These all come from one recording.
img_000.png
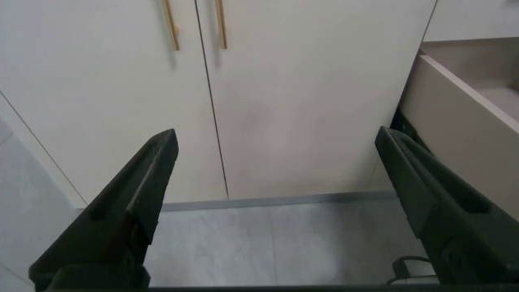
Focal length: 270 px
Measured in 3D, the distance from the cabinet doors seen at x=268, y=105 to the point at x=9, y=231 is 59.5 cm.
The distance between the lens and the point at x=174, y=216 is 87.3 cm.
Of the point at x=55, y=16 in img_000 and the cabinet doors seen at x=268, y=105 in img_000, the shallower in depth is the point at x=55, y=16 in img_000.
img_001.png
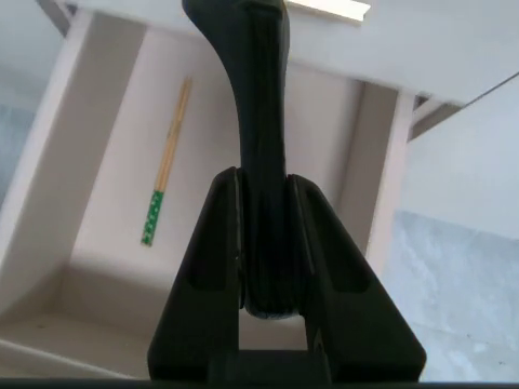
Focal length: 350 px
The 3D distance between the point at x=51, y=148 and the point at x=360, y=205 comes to 32.5 cm.
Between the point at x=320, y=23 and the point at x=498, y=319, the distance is 91.0 cm.
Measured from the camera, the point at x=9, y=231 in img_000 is 54.4 cm away.
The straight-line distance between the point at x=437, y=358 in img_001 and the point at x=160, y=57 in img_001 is 88.9 cm.
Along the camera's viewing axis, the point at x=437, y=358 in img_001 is 86.1 cm out.
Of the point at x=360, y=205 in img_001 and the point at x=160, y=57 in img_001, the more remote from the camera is the point at x=160, y=57 in img_001.
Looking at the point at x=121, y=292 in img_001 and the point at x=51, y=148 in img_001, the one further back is the point at x=121, y=292 in img_001.
